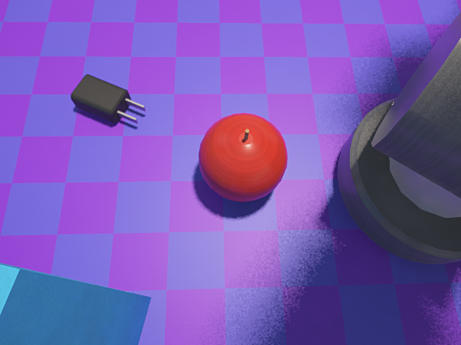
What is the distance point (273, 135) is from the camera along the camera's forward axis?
0.743 feet

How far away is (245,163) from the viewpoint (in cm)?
21.7

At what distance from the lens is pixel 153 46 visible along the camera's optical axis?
317 mm

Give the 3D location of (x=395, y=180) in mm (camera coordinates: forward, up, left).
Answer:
(237, -6, -113)

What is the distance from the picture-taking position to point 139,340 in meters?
0.227

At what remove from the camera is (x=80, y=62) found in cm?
30.7

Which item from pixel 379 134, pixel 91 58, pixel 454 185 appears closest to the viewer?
pixel 454 185

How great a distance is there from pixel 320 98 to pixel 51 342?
0.265 meters

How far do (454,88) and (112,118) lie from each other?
0.749 feet

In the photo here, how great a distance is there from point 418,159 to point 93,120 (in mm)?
239

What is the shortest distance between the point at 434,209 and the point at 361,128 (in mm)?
73

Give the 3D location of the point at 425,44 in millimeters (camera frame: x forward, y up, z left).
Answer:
(328, 121, -184)

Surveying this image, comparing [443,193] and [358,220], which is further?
[358,220]

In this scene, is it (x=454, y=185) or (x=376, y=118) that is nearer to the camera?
(x=454, y=185)

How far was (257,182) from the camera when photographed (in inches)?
8.74

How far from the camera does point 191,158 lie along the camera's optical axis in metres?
0.276

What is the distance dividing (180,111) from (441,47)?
0.620ft

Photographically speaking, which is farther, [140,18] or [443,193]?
[140,18]

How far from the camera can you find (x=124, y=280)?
240 millimetres

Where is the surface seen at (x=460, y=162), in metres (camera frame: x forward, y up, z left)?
(0.164, 0.005, -0.109)

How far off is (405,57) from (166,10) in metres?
0.229

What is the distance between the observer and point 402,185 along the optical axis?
0.231 m

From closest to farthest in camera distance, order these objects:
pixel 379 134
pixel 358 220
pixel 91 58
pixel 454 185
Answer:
1. pixel 454 185
2. pixel 379 134
3. pixel 358 220
4. pixel 91 58
